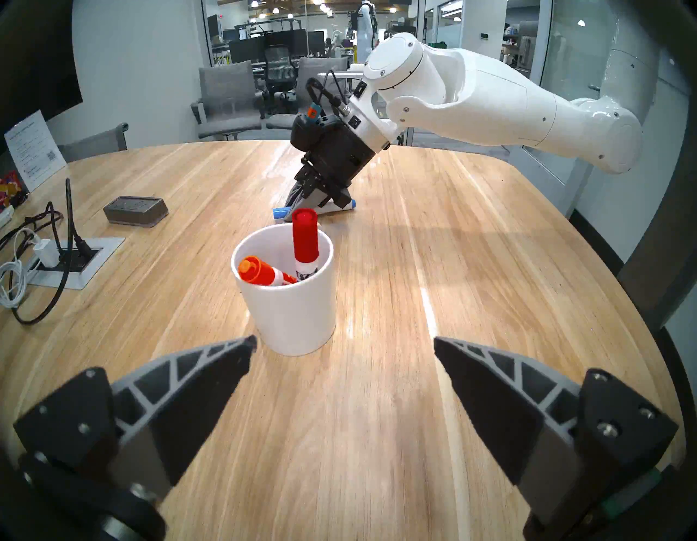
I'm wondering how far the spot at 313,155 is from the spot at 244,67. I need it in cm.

approx. 232.7 centimetres

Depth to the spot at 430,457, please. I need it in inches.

approx. 7.3 inches

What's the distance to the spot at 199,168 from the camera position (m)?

approx. 0.597 metres

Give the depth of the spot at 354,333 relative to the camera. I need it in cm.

approx. 26.9 centimetres

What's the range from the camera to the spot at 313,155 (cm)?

approx. 34.5 centimetres

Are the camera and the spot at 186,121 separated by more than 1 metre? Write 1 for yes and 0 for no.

1

